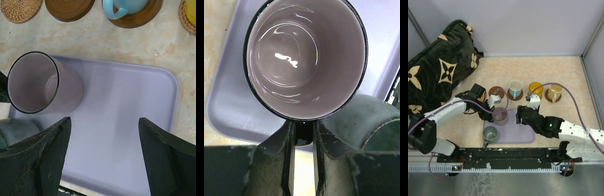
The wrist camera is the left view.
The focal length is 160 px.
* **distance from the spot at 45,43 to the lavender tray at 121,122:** 22.2 cm.
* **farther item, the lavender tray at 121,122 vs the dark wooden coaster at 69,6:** The dark wooden coaster.
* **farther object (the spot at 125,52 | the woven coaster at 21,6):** The woven coaster at 21,6.
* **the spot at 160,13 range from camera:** 26.8 cm.
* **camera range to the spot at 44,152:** 8.9 cm.
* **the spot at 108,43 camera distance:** 29.3 cm.
